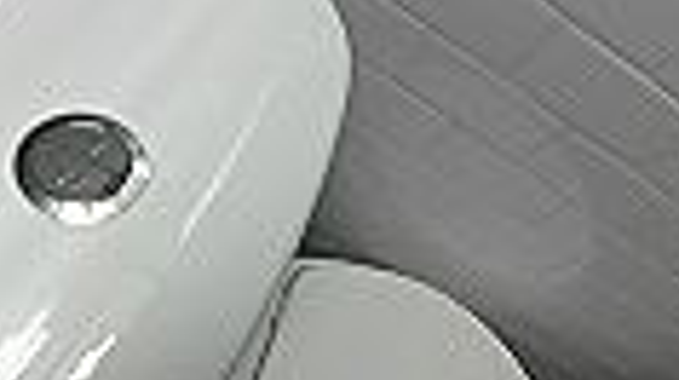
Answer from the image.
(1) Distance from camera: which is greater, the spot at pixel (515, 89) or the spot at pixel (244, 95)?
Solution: I think the spot at pixel (515, 89).
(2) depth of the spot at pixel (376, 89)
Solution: Its depth is about 50.9 cm.
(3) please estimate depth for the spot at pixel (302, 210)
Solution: It's 29.3 cm away.
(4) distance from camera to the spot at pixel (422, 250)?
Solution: 71.1 cm, roughly.
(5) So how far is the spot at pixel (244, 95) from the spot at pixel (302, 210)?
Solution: Around 7.2 cm, point to point.
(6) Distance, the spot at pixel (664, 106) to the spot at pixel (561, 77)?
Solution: 8.1 cm or so.
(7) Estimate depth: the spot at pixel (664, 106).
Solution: 39.1 cm, roughly.
